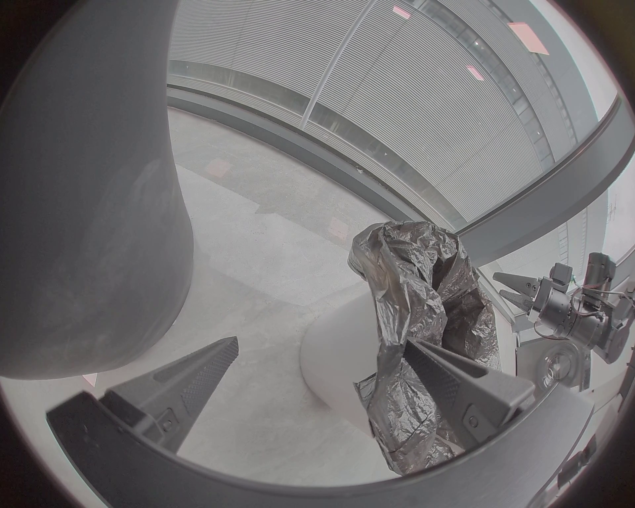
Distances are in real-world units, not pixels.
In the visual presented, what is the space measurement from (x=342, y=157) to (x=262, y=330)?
52.5 centimetres

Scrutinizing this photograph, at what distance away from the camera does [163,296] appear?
0.148 meters

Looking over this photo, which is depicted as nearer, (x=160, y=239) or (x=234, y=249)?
(x=160, y=239)

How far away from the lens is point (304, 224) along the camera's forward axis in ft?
1.272

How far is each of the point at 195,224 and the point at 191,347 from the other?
0.218 meters

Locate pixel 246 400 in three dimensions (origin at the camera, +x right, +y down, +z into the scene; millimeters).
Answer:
(-118, 237, 217)

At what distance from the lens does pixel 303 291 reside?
12.94 inches

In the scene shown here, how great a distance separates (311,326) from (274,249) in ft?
0.542

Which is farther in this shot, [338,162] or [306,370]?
[338,162]

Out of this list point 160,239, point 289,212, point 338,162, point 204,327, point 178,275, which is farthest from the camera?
point 338,162

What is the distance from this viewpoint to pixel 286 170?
433mm

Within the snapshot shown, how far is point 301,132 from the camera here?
468 millimetres

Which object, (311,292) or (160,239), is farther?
(311,292)

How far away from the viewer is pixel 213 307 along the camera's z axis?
25.1 cm

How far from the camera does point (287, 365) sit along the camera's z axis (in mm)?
268

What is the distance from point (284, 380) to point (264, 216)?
31.9 centimetres

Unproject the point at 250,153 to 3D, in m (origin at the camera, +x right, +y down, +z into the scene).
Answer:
(-0.182, -0.275, 0.404)

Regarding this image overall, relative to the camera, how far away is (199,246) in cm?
27.2

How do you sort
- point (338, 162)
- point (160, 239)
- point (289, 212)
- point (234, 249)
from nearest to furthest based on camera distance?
point (160, 239), point (234, 249), point (289, 212), point (338, 162)

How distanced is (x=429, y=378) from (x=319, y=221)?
37.9 cm

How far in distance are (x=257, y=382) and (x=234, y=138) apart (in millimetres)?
591

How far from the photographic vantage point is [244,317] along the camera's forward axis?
268 millimetres

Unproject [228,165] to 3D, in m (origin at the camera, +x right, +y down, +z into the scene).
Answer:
(-0.219, -0.218, 0.359)
